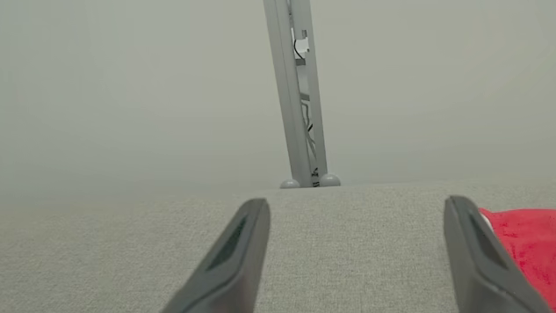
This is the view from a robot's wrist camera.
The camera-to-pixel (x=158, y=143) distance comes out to 82.8cm.
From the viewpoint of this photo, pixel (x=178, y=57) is 76.5cm away.
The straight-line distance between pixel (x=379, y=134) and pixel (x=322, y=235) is 40.6cm.
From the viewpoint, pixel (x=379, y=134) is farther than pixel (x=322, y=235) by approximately 36.5cm.
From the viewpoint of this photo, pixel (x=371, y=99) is 73.5cm away.
